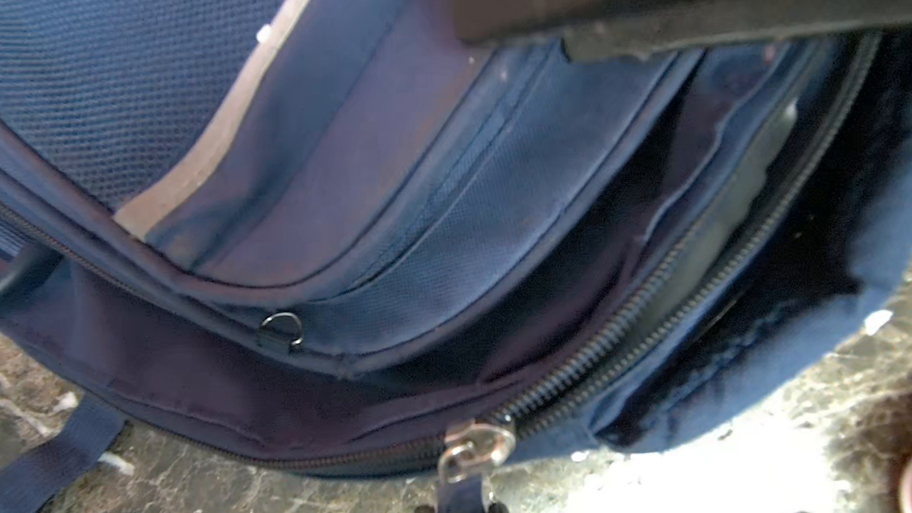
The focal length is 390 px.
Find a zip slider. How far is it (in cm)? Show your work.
Location: (480, 442)
Edge pixels: (440, 458), (515, 436)
Span in the image = √((515 − 440)² + (458 − 436)²) = 78 px
Actual span ≈ 1.6 cm
Distance from the camera = focal length × actual span ÷ span in the image = 390 × 1.6 ÷ 78 = 8.0 cm
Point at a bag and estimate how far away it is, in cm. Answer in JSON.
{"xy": [356, 245], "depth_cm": 9.4}
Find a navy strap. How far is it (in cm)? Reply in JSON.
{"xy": [6, 503], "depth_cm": 15.7}
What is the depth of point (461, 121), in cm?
8.8
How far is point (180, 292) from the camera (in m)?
0.10
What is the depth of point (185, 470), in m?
0.16
